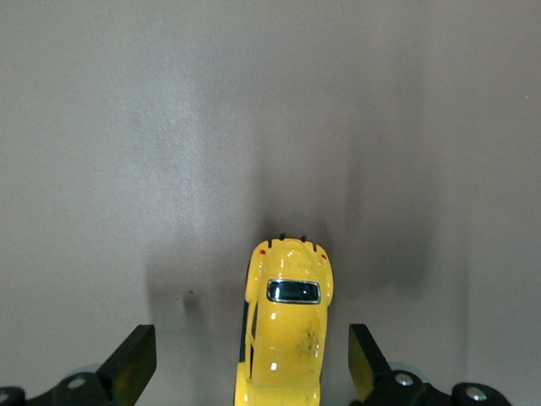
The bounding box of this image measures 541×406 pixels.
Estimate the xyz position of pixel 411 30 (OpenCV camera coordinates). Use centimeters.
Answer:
(6.9, -8.8, 16.2)

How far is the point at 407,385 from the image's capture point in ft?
0.330

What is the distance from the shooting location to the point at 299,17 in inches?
6.23

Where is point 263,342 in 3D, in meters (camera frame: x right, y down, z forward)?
(-0.005, 0.062, 0.150)

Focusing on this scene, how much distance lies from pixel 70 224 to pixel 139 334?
7.0 cm

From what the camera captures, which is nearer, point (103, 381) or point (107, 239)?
point (103, 381)

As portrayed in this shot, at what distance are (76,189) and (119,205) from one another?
0.022 m

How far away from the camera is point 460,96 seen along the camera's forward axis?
168 mm

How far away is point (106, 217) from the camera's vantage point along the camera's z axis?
0.543ft

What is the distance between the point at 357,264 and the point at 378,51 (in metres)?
0.111

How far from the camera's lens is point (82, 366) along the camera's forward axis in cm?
18.1

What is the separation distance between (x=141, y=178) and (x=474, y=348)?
20.8 centimetres

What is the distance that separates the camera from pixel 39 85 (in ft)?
0.506

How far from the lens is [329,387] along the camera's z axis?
0.620 ft

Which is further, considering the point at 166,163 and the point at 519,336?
the point at 519,336

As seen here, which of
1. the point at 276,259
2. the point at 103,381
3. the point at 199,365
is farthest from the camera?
the point at 199,365

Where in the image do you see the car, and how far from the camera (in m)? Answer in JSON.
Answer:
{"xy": [288, 337], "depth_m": 0.148}

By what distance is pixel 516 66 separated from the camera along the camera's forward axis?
0.168 m
